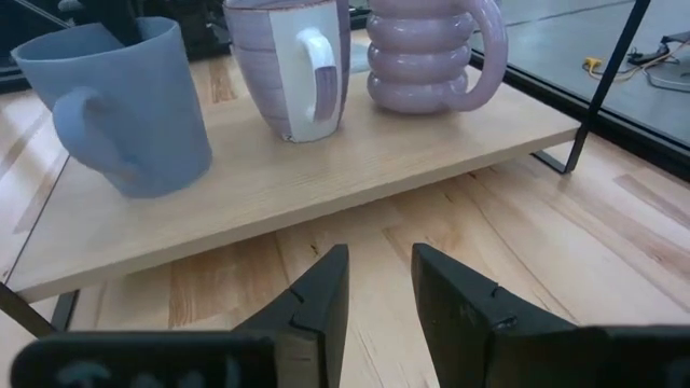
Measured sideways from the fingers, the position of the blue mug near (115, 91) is 0.136 metres to the left.
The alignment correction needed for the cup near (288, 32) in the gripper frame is 0.046 metres to the left and 0.074 metres up.
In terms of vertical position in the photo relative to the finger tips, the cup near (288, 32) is further up.
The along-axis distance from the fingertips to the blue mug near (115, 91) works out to 0.101 metres.
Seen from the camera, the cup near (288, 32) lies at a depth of 0.215 metres.
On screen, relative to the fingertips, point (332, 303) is lower.
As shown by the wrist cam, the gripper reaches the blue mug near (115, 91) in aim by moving up.
